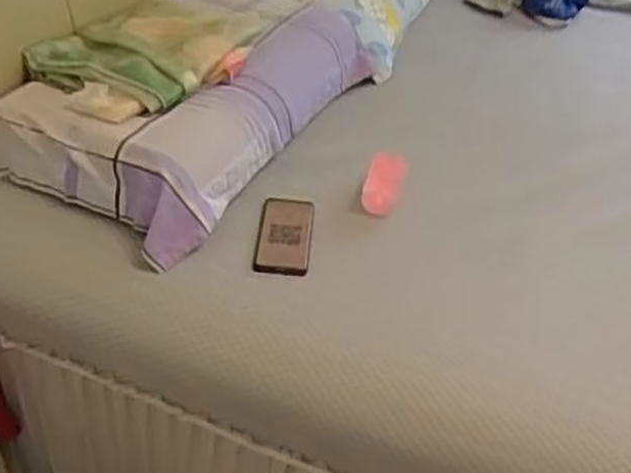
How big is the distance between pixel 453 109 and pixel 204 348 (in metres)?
0.685

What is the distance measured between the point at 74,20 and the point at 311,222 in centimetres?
61.9

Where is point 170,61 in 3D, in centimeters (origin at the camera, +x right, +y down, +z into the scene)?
(-21.7, -26.1, 121.4)

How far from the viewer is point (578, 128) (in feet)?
4.775

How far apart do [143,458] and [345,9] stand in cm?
96.6

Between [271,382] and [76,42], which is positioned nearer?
[271,382]

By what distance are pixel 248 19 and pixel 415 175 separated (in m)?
0.445

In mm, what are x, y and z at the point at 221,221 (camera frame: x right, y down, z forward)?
(-131, -20, 1111)

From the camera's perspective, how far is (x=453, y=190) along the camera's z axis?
1221 mm

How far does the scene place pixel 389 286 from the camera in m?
1.066

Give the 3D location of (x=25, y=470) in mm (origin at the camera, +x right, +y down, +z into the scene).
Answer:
(-469, 381, 1277)

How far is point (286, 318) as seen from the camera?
40.09 inches

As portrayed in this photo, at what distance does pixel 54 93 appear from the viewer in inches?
46.17

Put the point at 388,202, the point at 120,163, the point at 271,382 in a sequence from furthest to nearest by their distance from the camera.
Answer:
1. the point at 388,202
2. the point at 120,163
3. the point at 271,382

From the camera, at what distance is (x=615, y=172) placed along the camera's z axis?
4.488 ft

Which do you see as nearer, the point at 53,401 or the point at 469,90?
the point at 53,401

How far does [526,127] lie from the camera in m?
1.409

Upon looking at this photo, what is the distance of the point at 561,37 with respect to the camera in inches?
71.03

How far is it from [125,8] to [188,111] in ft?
1.197

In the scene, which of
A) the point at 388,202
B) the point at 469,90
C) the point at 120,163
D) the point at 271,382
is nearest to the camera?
the point at 271,382

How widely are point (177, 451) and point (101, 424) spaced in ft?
0.369

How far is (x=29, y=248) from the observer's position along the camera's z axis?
3.616 ft

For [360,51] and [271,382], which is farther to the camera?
[360,51]
